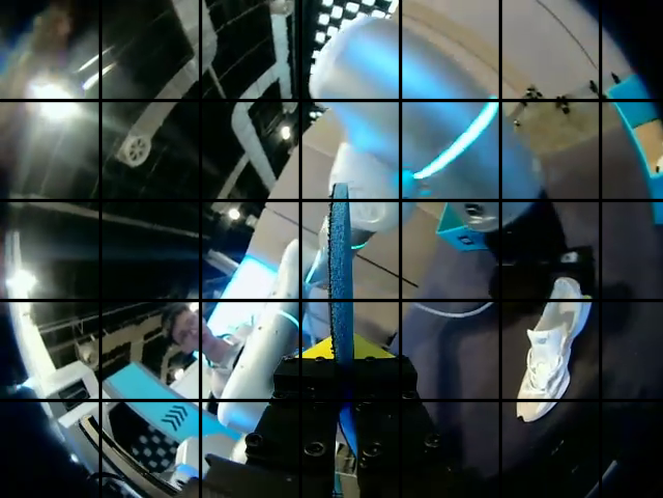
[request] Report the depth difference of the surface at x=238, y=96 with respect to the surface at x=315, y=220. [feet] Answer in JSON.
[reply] {"answer_ft": 5.6}
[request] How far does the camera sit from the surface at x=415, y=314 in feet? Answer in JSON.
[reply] {"answer_ft": 3.0}
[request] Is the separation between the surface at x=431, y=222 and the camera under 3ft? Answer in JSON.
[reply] {"answer": false}
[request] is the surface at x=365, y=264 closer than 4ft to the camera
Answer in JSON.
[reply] {"answer": false}
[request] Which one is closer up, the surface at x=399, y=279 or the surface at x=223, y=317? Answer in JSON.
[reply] {"answer": "surface at x=223, y=317"}
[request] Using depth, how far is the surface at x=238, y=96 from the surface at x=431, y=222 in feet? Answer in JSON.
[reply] {"answer_ft": 16.8}
